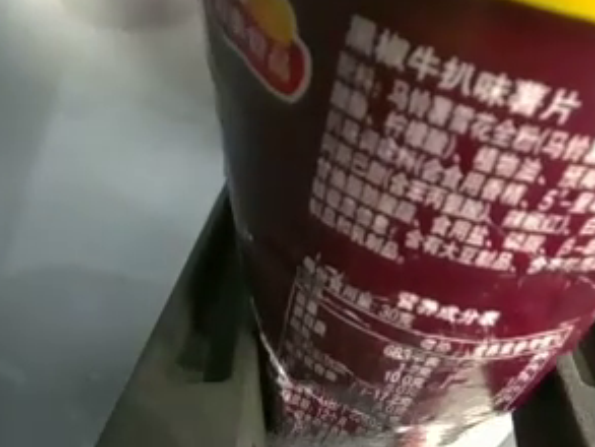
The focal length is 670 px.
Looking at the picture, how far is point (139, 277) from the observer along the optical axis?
0.769 ft

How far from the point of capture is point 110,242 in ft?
0.790

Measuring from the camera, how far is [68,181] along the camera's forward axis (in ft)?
0.834

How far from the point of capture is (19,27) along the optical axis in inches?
11.81

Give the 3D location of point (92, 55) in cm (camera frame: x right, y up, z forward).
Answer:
(-8.9, 7.3, 29.4)

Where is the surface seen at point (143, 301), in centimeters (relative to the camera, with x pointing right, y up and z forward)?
(-5.2, -2.7, 22.9)

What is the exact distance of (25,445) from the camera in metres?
0.199

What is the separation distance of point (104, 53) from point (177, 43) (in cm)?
3.2

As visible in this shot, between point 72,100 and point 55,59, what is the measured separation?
0.026 m

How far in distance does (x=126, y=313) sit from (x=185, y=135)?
82mm

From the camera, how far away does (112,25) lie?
0.306 metres

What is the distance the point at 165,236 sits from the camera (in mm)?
245

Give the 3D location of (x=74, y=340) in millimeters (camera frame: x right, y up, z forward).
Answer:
(-72, -38, 219)

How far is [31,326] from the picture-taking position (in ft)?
0.723

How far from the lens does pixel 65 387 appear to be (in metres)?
0.210
